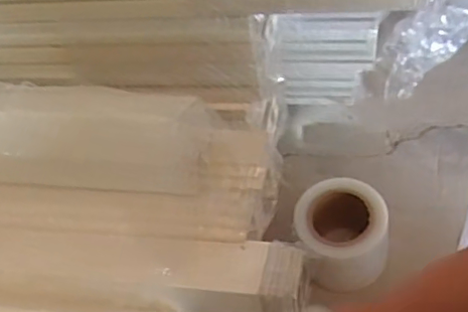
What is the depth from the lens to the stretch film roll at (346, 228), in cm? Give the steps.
Edges: (340, 177), (340, 292)
Actual span parallel to the image plane ~ 15.7 cm
Span in the image = 292 - 177 = 115 px
Focal length ~ 590 px
Depth = focal length * actual span / span in the image = 590 * 15.7 / 115 = 80.5 cm
